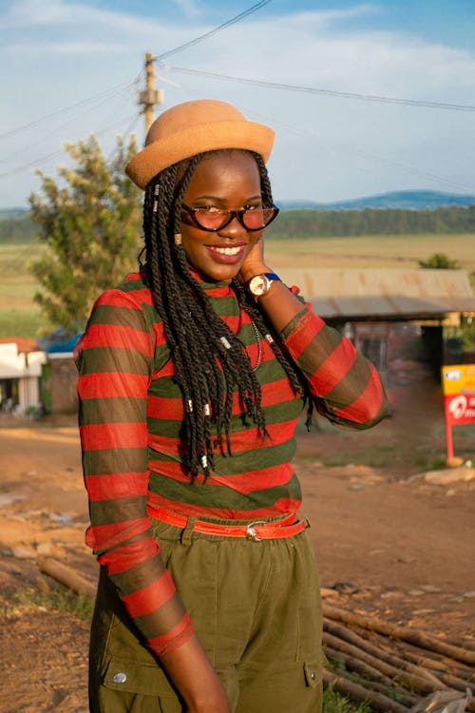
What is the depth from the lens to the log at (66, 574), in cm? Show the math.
Opposite edges: (38, 559), (95, 594)
True size across the line of sight ≈ 42.3 cm
Apparent size = √((95 - 38)² + (594 - 559)²) = 67 px
Focal length ≈ 860 px
Distance from the camera = focal length · true size / apparent size = 860 · 42.3 / 67 = 543.0 cm
